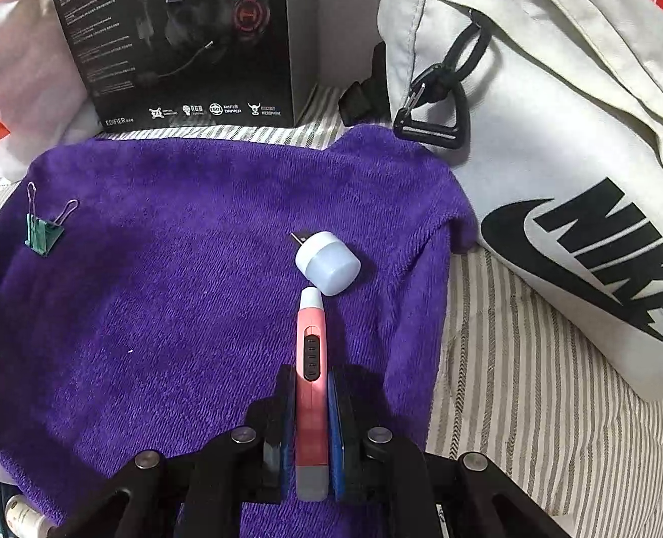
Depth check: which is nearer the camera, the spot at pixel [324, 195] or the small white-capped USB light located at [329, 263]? the small white-capped USB light located at [329, 263]
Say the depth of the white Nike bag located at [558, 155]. around 3.6 inches
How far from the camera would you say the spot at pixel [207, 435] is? around 4.3 inches
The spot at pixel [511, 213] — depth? around 5.0 inches
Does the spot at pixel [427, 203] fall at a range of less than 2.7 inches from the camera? nope
